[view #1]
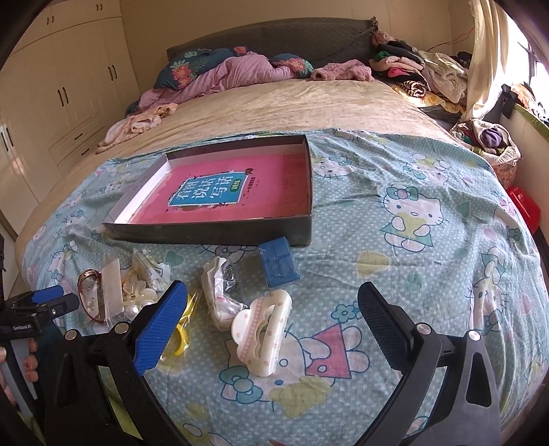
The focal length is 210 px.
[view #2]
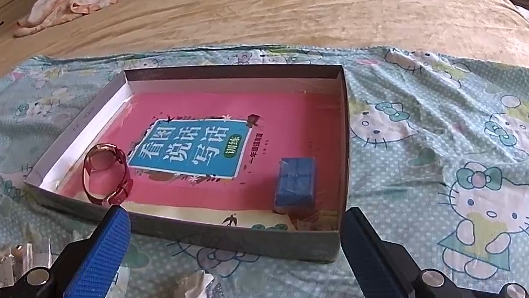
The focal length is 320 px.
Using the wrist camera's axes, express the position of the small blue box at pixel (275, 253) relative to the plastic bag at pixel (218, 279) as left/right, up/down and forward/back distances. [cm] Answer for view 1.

Right: 5 centimetres; up: 2 centimetres; forward: 1 centimetre

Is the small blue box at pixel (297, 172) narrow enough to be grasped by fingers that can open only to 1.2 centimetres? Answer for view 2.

No

